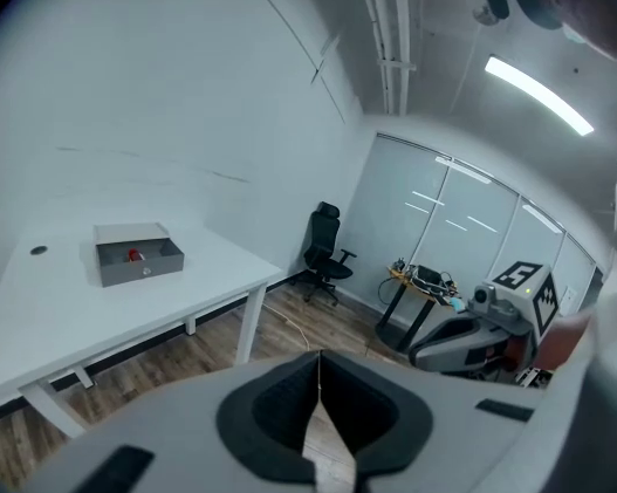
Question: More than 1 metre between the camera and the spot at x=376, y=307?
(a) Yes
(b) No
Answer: a

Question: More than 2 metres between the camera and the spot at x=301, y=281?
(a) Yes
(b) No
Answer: a

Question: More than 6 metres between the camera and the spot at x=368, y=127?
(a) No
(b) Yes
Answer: a

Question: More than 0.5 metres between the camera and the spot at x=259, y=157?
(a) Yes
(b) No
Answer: a

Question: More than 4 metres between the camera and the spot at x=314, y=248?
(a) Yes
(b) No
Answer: b

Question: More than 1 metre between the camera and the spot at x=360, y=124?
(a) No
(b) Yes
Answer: b

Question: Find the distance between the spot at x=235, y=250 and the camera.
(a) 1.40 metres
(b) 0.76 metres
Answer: b

